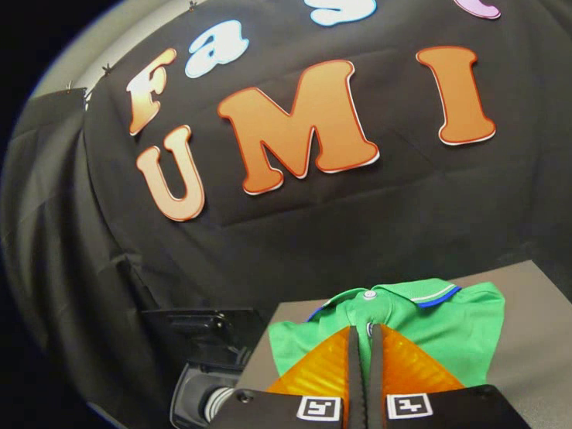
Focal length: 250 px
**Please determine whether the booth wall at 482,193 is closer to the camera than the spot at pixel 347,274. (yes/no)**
Yes.

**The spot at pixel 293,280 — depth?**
About 0.755 metres from the camera.

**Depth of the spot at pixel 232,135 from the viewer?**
I'd say 0.644 metres.

